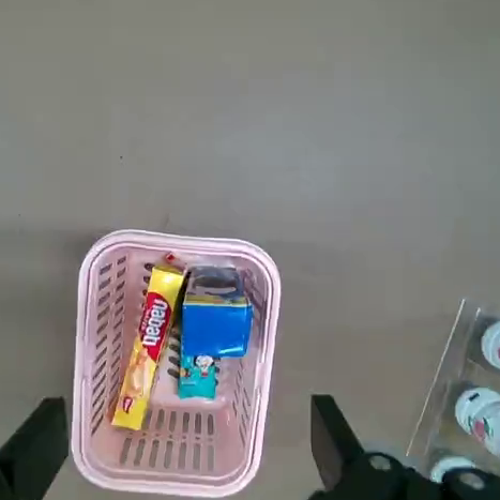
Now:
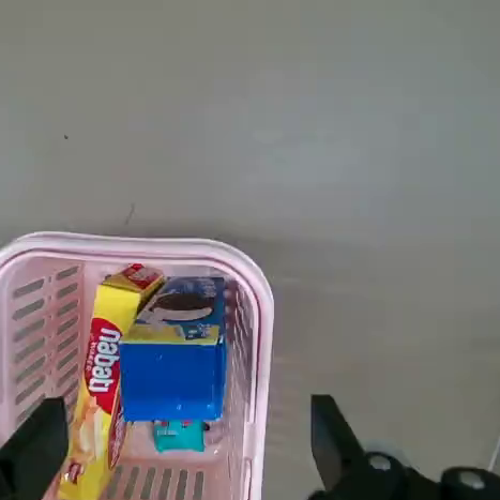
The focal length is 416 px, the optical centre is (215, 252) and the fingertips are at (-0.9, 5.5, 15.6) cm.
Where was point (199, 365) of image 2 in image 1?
[236, 320]
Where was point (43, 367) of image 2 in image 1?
[107, 327]
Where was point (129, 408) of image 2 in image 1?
[187, 348]
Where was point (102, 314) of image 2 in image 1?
[155, 289]
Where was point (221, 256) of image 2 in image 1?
[248, 251]
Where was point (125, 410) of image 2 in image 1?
[183, 350]
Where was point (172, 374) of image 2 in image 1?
[218, 325]
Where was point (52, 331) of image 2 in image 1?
[113, 302]
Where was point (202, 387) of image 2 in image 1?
[237, 334]
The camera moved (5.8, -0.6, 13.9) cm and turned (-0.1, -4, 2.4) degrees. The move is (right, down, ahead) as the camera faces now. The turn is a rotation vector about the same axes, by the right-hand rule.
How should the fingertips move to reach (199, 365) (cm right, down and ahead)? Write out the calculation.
Same point in image 1: (236, 320)
Lens distortion: small
Without the rotation = (236, 320) rotated by (0.1, 4, -2.4) degrees = (268, 318)
Shift in x = 268 - 199 = 69 px
Pixels from centre = 268 - 215 = 53 px
Depth = (focal length * move right - pixels from centre * move ahead) / shift = (416 * 5.8 - 53 * 13.9) / 69 = (2412.8 - 736.7) / 69 = 1676.1 / 69 = 24.3 cm
Right of the camera = (x - centre x) * depth / focal length = (199 - 215) * 24.3 / 416 = -0.9 cm
Down from the camera = (y - centre y) * depth / focal length = (365 - 252) * 24.3 / 416 = 6.6 cm
From the fingertips = (right, down, depth) - fingertips = (-0.9, 6.6, 24.3) - (-0.9, 5.5, 15.6) = (0.0, 1.1, 8.7) cm
Between the fingers? no
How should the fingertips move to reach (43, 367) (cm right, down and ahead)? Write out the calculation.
Same point in image 1: (107, 327)
Lens distortion: small
Without the rotation = (107, 327) rotated by (0.1, 4, -2.4) degrees = (141, 329)
Shift in x = 141 - 43 = 98 px
Pixels from centre = 141 - 215 = -74 px
Depth = (focal length * move right - pixels from centre * move ahead) / shift = (416 * 5.8 - (-74) * 13.9) / 98 = (2412.8 - (-1028.6)) / 98 = 3441.4 / 98 = 35.1 cm
Right of the camera = (x - centre x) * depth / focal length = (43 - 215) * 35.1 / 416 = -14.5 cm
Down from the camera = (y - centre y) * depth / focal length = (367 - 252) * 35.1 / 416 = 9.7 cm
From the fingertips = (right, down, depth) - fingertips = (-14.5, 9.7, 35.1) - (-0.9, 5.5, 15.6) = (-13.6, 4.2, 19.5) cm
Between the fingers? no
